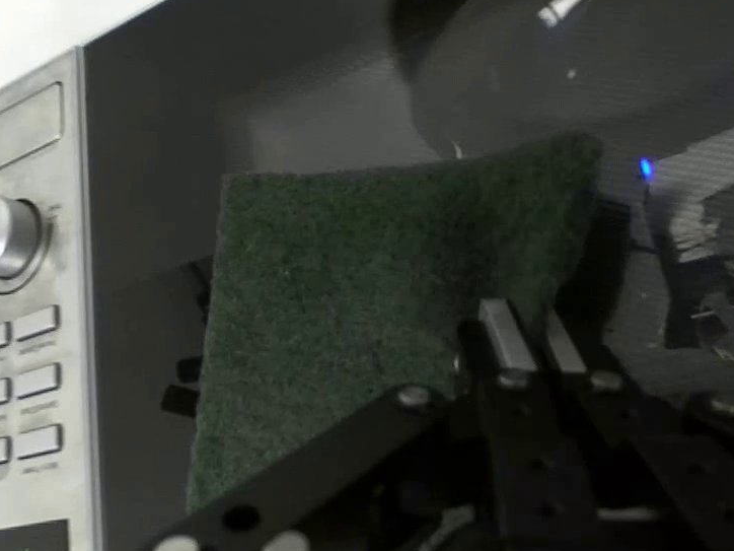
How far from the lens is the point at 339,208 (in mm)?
190

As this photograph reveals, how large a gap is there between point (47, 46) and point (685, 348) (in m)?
0.27

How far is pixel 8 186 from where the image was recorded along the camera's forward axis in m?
0.29

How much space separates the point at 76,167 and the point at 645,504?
9.41 inches

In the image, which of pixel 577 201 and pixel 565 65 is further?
pixel 565 65

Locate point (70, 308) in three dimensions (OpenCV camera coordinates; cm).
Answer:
(-10.9, 1.2, 25.3)

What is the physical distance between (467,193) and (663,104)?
54 mm

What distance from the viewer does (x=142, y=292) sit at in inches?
9.41

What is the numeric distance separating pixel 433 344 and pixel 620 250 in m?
0.05

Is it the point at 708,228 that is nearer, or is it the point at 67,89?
the point at 708,228

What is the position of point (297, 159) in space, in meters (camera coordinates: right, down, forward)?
(-0.022, -0.037, 0.222)

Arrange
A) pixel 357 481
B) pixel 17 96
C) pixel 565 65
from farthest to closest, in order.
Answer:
pixel 17 96
pixel 565 65
pixel 357 481

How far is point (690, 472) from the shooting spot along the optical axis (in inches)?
3.80

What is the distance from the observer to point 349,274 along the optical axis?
186mm

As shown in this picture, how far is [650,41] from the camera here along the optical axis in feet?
0.59

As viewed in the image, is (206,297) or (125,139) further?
(125,139)

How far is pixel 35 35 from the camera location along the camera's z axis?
0.29 meters

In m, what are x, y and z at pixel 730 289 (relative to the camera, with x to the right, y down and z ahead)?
(0.085, 0.003, 0.164)

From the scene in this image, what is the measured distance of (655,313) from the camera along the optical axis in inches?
6.70

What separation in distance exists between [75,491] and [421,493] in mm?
164

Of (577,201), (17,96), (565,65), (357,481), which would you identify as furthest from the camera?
(17,96)

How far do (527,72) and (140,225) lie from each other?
0.14 metres

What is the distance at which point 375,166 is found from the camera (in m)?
0.21
